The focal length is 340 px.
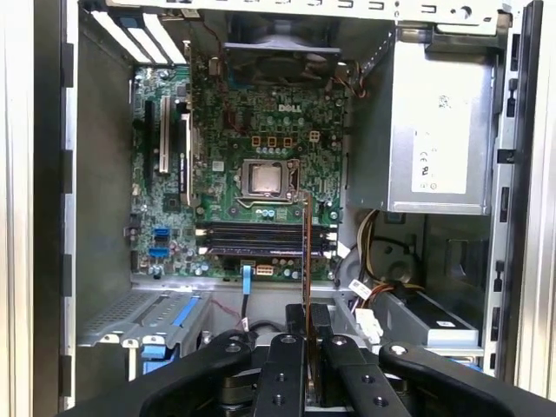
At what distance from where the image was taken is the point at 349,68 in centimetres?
36.3

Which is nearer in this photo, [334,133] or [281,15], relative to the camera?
[281,15]

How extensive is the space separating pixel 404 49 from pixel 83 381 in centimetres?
36.2

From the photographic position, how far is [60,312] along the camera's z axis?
25.4cm

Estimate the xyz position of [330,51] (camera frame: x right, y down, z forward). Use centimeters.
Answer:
(3.9, -12.2, 25.9)

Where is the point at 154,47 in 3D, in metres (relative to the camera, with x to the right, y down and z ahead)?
(-0.127, -0.168, 0.347)

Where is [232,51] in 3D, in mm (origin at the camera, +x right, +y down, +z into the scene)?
(-36, -126, 267)

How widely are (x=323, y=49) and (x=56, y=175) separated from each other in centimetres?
21.8

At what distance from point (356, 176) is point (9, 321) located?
1.072ft

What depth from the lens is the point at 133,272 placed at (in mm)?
406

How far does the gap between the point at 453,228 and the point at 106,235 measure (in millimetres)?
349

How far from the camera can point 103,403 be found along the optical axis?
0.078 meters

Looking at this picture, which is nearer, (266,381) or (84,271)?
(266,381)

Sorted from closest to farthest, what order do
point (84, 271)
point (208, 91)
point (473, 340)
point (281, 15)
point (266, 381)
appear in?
1. point (266, 381)
2. point (281, 15)
3. point (473, 340)
4. point (84, 271)
5. point (208, 91)

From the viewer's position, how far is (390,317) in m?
0.354

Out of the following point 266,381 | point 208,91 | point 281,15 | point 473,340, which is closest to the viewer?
point 266,381

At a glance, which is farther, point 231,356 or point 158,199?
point 158,199

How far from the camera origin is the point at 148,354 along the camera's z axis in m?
0.265

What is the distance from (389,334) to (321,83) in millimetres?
263

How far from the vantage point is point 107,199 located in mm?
349

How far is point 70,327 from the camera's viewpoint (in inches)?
10.12

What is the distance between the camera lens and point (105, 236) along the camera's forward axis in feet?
1.136

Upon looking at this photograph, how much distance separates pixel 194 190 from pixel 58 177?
4.72 inches
